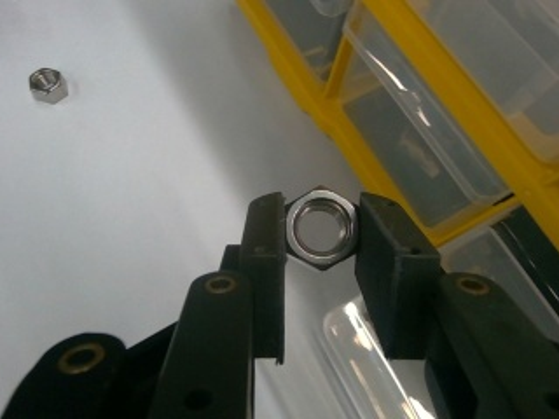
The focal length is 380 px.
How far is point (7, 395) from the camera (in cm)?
20.4
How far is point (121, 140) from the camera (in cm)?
26.4
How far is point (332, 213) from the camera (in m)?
0.093
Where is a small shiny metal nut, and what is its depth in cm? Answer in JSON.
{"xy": [48, 86], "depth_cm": 27.0}
